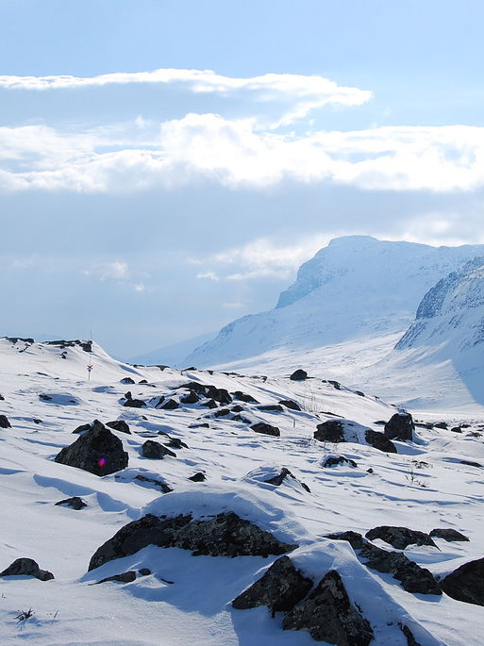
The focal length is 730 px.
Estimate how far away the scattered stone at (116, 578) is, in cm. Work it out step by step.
Edges: (96, 584), (136, 573)
Physical size ~ 34.5 cm
Apparent size = sqrt((136 - 96)**2 + (584 - 573)**2) = 41 px
Distance = focal length * physical size / apparent size = 730 * 34.5 / 41 = 614.3 cm
